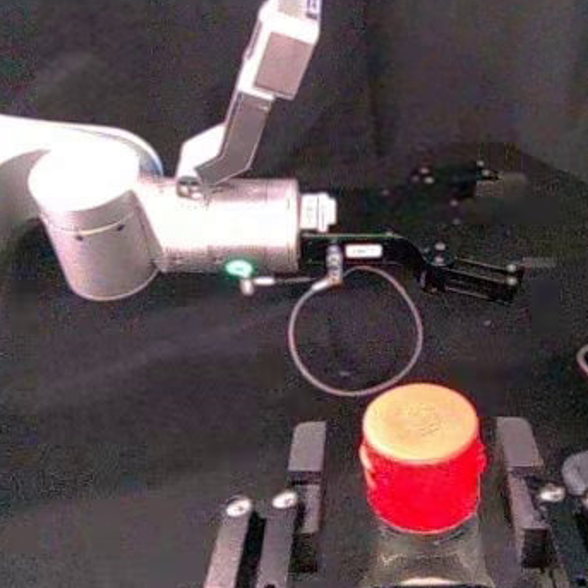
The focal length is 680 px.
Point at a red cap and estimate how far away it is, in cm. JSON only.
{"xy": [422, 453], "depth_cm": 15.7}
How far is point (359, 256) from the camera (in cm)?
41.0
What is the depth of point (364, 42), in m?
0.81
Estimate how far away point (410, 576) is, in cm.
16.7
